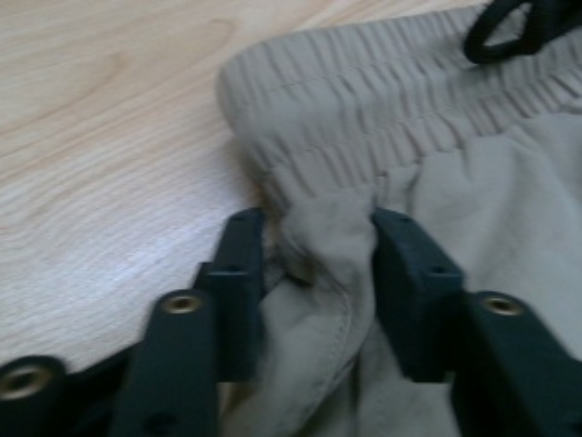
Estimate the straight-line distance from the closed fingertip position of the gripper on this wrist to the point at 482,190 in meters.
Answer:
0.051

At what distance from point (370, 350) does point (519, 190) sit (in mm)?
67

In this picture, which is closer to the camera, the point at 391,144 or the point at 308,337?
the point at 308,337

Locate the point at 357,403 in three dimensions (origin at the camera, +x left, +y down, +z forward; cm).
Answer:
(-1.4, 4.0, 8.6)

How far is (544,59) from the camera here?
14.6cm

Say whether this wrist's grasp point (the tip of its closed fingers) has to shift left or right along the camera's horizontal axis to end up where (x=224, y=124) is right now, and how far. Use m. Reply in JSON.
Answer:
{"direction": "left", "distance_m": 0.028}

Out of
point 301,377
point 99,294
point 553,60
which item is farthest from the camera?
point 553,60

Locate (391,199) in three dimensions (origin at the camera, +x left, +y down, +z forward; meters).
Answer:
(-0.028, -0.005, 0.110)

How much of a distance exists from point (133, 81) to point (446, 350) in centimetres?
12.6

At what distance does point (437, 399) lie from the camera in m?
0.087

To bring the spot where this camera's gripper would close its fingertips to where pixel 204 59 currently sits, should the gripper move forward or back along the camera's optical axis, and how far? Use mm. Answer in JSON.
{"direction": "forward", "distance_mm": 28}

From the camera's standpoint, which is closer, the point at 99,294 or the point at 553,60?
the point at 99,294

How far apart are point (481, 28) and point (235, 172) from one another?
8.9 centimetres

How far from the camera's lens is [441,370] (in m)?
0.075

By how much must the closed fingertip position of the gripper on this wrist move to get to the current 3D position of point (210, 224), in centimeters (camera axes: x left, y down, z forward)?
(3.0, -0.6, 0.4)

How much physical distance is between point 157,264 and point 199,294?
0.048 m

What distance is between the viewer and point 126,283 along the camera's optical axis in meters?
0.109

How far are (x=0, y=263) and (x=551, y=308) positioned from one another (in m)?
0.147

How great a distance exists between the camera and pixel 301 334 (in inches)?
3.40

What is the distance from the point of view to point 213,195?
0.121 m

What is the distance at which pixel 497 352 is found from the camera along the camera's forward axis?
0.058 m

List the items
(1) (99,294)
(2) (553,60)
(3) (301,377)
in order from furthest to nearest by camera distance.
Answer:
1. (2) (553,60)
2. (1) (99,294)
3. (3) (301,377)

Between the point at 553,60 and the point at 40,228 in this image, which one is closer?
the point at 40,228

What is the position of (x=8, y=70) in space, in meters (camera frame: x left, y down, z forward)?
(0.098, -0.052, 0.133)

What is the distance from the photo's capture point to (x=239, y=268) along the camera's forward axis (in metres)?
0.074

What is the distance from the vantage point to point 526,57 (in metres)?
0.144

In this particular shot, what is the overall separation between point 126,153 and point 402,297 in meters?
0.095
